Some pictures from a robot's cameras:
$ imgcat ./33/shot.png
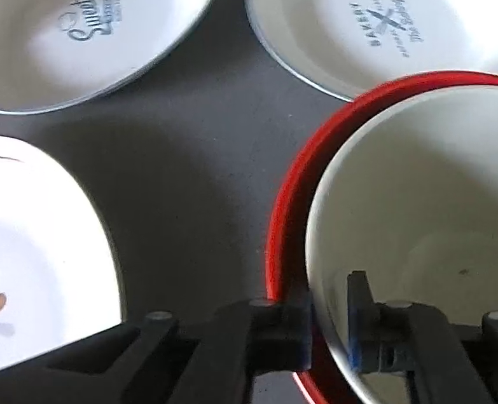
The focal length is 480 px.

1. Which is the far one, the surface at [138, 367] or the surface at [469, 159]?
The surface at [469, 159]
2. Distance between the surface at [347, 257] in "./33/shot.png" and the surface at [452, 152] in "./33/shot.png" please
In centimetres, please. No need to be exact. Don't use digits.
Six centimetres
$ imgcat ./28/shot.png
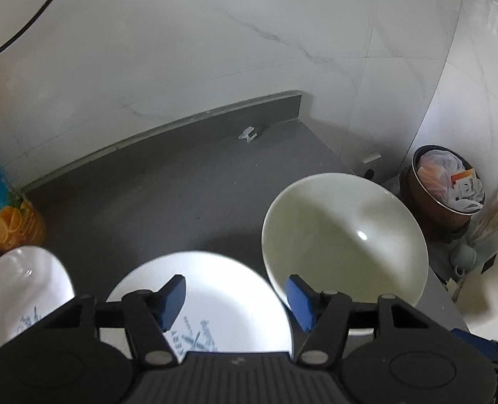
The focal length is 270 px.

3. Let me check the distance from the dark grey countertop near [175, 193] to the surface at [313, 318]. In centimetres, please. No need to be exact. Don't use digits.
Twenty-seven centimetres
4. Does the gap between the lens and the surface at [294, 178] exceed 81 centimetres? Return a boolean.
False
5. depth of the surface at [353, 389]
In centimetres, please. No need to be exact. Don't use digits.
Four centimetres
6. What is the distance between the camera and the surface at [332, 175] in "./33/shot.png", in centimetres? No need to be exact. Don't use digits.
Fourteen centimetres
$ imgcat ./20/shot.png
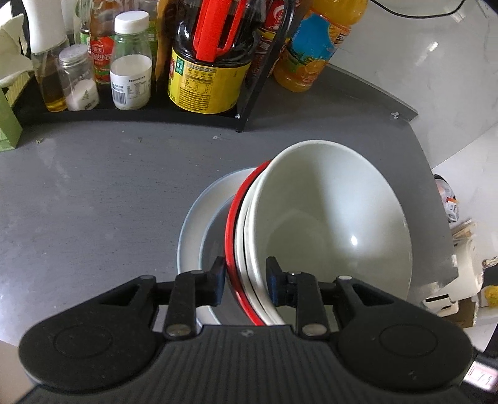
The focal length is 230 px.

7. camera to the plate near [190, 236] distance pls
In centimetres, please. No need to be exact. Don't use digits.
Twenty centimetres
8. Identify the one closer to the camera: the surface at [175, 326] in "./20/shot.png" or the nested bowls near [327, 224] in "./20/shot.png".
The surface at [175, 326] in "./20/shot.png"
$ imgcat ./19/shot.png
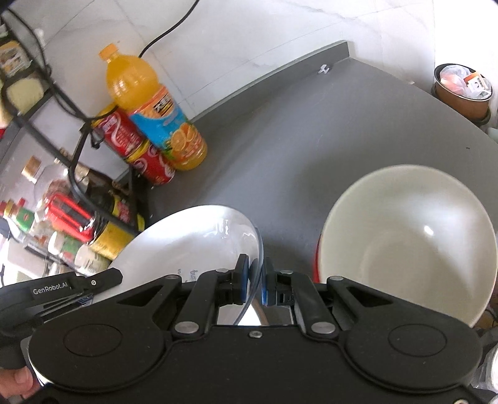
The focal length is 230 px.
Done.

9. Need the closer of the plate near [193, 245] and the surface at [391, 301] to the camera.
The surface at [391, 301]
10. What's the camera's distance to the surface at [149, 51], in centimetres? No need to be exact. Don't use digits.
Thirty-one centimetres
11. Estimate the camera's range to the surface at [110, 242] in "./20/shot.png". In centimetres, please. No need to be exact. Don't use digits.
Twenty-one centimetres
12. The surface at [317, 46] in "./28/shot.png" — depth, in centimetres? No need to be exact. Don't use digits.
Thirty-five centimetres
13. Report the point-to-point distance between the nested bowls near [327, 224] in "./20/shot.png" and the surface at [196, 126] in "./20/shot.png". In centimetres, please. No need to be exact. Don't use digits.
Twenty-one centimetres
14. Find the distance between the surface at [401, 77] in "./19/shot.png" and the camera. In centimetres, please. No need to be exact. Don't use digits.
Sixty centimetres
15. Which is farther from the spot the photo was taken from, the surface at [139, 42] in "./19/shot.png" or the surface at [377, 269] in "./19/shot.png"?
The surface at [139, 42] in "./19/shot.png"
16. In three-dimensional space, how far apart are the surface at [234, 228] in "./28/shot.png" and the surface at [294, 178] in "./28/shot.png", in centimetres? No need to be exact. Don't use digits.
Eleven centimetres
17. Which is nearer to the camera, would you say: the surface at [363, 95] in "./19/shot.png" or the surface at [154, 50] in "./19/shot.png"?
The surface at [154, 50] in "./19/shot.png"
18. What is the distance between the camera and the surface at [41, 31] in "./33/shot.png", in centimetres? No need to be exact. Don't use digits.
Thirty centimetres
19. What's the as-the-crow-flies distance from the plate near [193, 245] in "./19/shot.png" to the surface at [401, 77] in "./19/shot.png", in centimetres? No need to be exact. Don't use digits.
Eighty-five centimetres
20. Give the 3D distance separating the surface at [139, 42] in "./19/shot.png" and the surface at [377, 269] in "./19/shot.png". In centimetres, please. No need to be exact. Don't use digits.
Forty-eight centimetres
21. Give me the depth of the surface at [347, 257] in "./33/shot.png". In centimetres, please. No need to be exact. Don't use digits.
Fifteen centimetres
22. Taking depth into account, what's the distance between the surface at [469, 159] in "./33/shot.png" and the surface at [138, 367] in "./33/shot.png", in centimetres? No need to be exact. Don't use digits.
Fifteen centimetres
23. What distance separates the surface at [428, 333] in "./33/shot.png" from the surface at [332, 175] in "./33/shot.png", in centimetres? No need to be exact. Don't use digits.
Seven centimetres
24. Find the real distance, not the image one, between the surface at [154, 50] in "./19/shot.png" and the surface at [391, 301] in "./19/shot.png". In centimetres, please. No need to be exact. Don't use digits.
Forty-six centimetres
